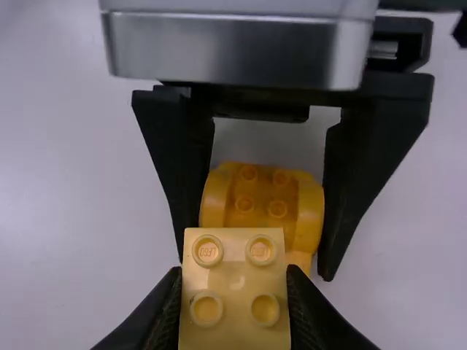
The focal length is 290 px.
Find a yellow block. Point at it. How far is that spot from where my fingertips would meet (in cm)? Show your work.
Where the fingertips would meet: pixel (236, 283), depth ≈ 9.5 cm
Yellow block: pixel (234, 288), depth ≈ 8.6 cm
Forward = object depth − fingertip depth = 8.6 − 9.5 = -0.9 cm
Right of the fingertips ≈ -0.1 cm
Down from the fingertips ≈ -0.2 cm
Total distance = √(forward² + right² + down²) = √((-0.9)² + (-0.1)² + (-0.2)²) = 0.9 cm
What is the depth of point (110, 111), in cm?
19.4
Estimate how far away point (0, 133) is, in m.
0.189
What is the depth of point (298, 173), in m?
0.136
